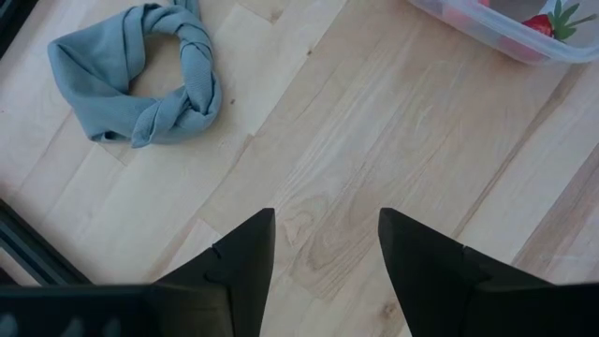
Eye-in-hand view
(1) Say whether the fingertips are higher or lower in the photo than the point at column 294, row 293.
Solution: higher
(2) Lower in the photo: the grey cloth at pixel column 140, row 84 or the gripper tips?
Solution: the gripper tips
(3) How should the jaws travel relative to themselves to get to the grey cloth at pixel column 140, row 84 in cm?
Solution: 17.2 to the left / 3.4 up / 21.6 forward
